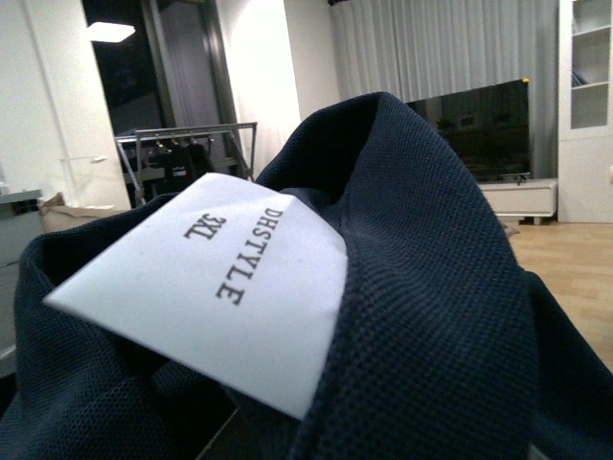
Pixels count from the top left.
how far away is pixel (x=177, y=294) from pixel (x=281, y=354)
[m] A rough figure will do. 0.02 metres
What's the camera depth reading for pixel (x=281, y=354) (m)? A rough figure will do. 0.06 metres
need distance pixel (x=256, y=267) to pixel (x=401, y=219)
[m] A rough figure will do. 0.03 metres
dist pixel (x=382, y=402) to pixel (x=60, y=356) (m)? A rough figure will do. 0.06 metres
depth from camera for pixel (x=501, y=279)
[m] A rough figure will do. 0.07 metres
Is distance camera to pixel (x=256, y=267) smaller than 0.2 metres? yep
